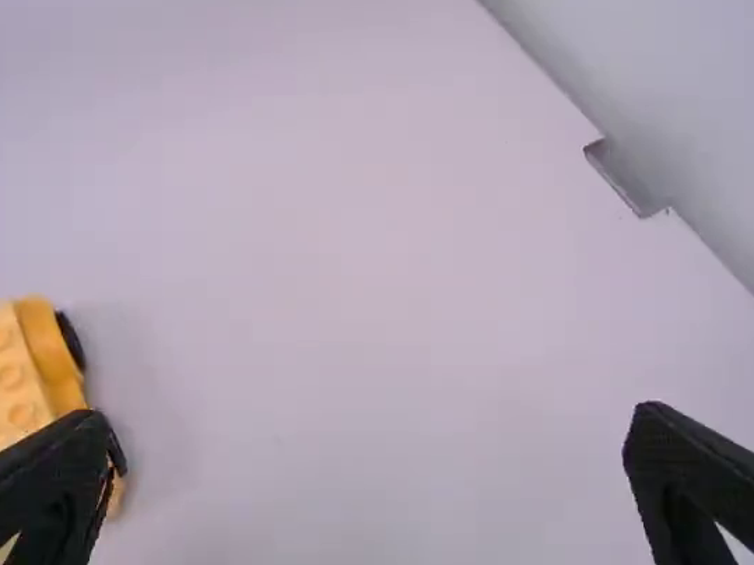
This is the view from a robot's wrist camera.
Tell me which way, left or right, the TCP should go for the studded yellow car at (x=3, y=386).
left

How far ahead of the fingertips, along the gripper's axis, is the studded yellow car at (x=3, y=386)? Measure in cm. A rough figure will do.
8

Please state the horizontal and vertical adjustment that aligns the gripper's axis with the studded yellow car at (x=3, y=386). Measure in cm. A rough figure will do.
left: 13, then down: 6

